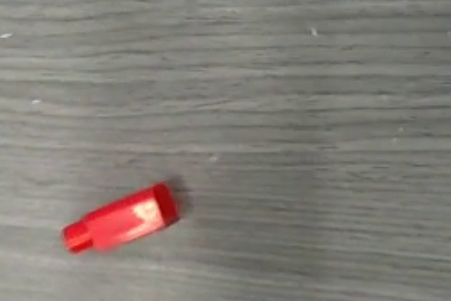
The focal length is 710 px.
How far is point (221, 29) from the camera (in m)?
0.190
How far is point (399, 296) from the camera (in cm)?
18.9
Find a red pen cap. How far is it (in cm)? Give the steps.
Location: (138, 215)
Edge pixels: (66, 246), (174, 199)
Apparent span = √((174 − 66)² + (246 − 199)²) = 118 px
True span ≈ 3.6 cm
Depth = focal length × true span ÷ apparent span = 710 × 3.6 ÷ 118 = 21.7 cm
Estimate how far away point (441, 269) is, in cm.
18.3
